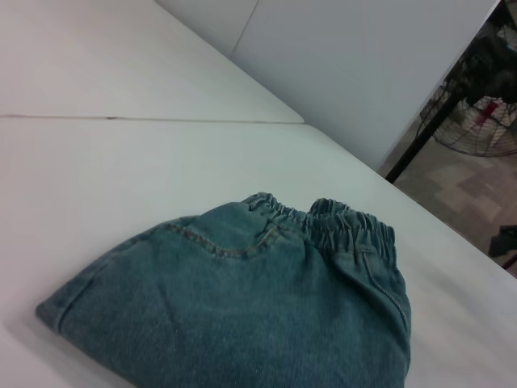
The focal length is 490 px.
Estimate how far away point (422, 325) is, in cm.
48.5
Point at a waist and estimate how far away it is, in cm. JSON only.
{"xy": [344, 229], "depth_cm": 40.4}
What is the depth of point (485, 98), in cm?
153.4
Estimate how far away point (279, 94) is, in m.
0.971
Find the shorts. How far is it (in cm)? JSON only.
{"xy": [243, 316], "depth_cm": 30.1}
